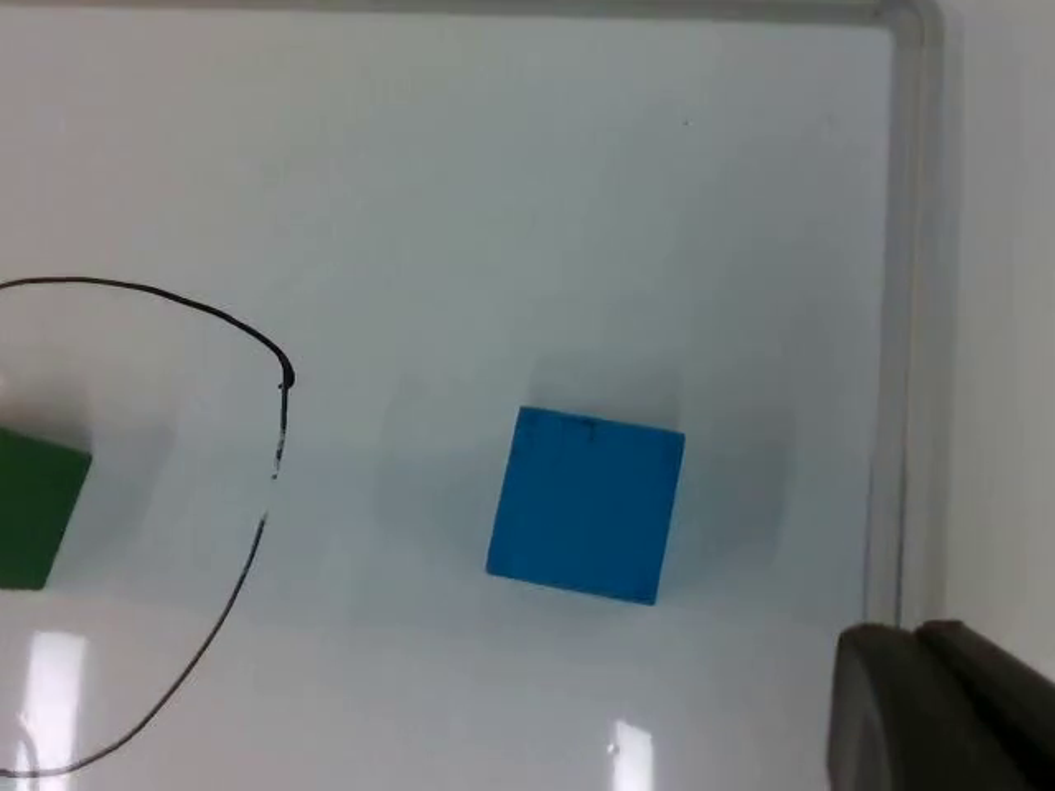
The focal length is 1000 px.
Width of the blue cube located at [587, 503] please. No need to be exact.
around 2 in

Between the green cube located at [38, 506] and the blue cube located at [587, 503], how far is it? No need to be exact.
around 7 in

